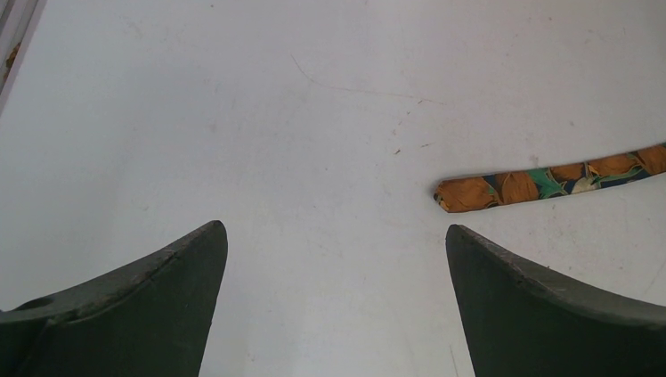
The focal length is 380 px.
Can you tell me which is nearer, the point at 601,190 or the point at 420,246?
the point at 420,246

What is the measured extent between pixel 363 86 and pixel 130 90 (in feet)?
0.719

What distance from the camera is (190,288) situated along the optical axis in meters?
0.117

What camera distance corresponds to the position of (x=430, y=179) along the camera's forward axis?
0.375 m

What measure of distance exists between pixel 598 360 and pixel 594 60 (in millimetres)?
504

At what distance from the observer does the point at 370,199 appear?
36.1 cm

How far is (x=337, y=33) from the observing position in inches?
15.63

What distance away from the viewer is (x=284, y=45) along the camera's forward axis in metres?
0.384

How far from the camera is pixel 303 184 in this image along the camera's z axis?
353 mm

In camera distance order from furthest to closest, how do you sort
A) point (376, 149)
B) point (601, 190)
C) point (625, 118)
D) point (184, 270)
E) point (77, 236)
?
point (625, 118) → point (601, 190) → point (376, 149) → point (77, 236) → point (184, 270)

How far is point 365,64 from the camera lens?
1.293 ft

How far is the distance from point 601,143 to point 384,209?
0.269 meters

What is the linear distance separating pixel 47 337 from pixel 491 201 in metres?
0.375

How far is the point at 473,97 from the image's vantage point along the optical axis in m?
0.406

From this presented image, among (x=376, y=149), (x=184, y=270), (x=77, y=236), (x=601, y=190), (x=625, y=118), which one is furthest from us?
(x=625, y=118)

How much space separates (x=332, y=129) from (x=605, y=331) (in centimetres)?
32.4

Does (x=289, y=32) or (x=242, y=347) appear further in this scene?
(x=289, y=32)

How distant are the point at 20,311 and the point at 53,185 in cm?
30.3

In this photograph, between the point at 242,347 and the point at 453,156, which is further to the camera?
the point at 453,156

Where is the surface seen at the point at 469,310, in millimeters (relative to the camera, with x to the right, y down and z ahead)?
(44, 40, 123)

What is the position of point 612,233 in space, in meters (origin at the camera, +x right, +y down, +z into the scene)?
(0.294, 0.048, 0.395)

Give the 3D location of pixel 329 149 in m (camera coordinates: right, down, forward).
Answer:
(-0.003, -0.037, 0.366)

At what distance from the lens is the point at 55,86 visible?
1.109 feet
